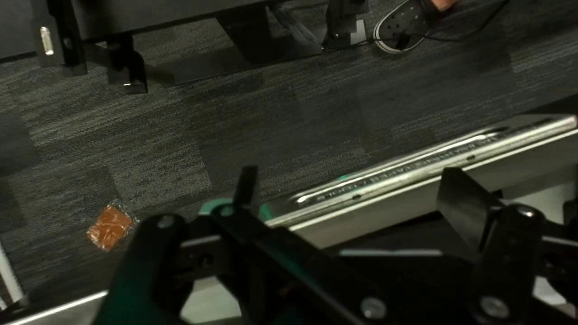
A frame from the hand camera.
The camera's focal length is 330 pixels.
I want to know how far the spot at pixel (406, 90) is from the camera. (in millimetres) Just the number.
995

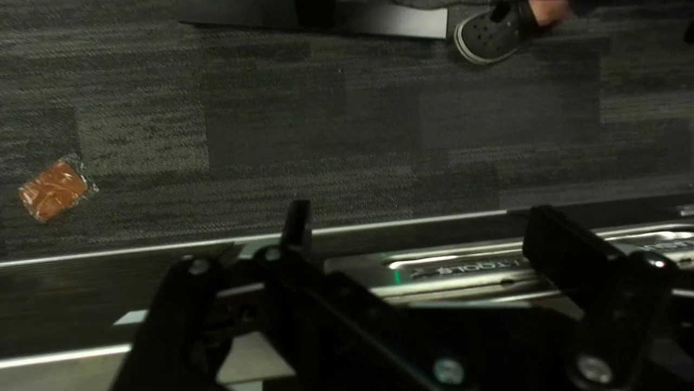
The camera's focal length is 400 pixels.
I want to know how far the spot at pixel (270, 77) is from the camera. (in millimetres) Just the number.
948

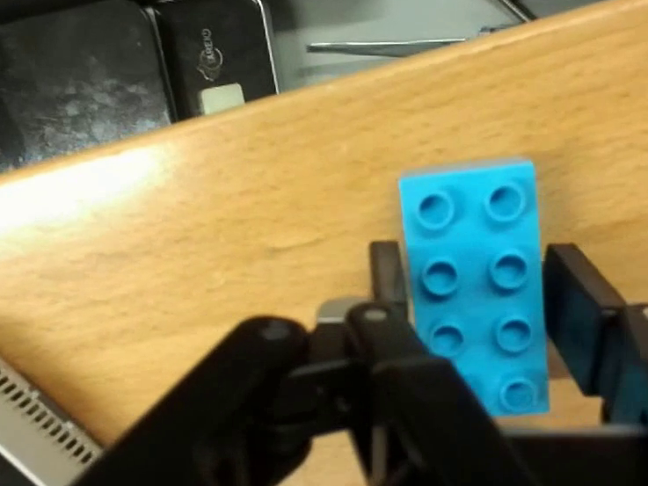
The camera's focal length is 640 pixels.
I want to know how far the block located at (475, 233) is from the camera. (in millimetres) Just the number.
160

